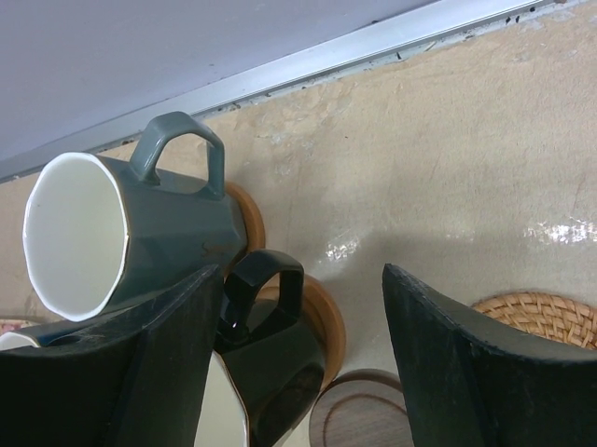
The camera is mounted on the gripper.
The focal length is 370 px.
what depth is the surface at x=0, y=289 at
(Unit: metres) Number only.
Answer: 0.434
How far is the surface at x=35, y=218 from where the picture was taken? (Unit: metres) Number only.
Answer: 0.196
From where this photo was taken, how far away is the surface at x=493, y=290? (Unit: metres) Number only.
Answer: 0.203
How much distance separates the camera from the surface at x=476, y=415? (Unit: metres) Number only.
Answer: 0.068
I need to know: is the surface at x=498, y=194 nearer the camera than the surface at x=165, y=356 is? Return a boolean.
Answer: false
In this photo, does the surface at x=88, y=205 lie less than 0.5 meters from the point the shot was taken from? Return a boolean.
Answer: true
